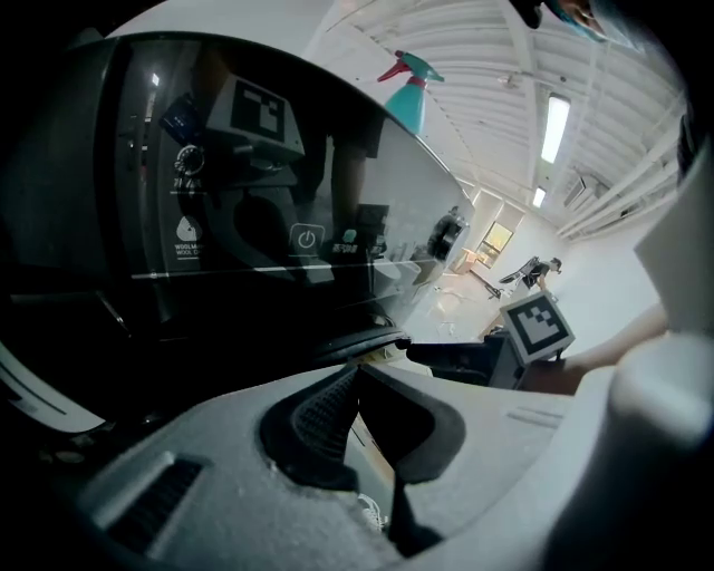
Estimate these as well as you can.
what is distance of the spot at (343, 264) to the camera about 10.8 cm
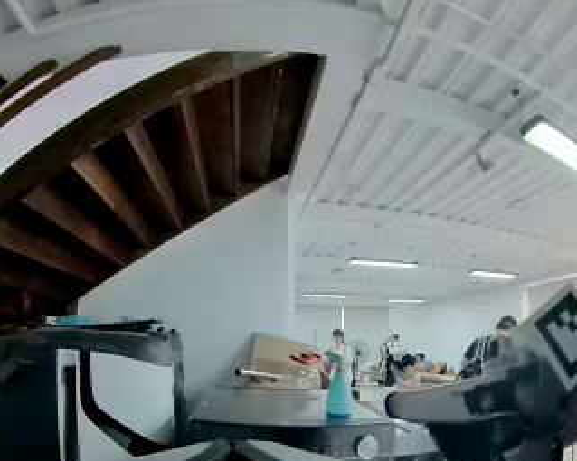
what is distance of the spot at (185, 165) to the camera about 163.9 cm
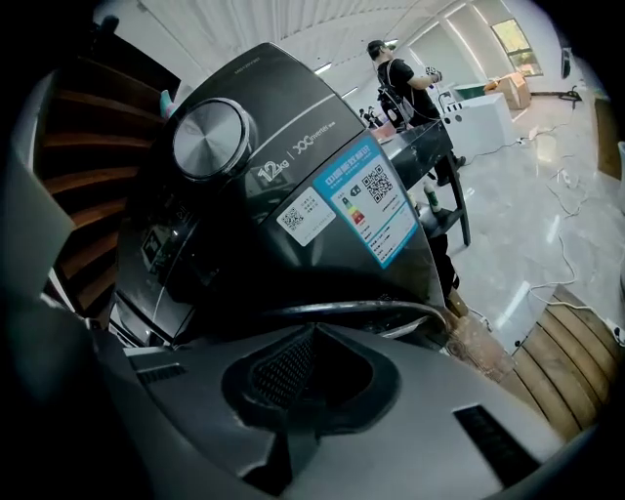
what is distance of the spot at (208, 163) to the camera about 7.8 cm
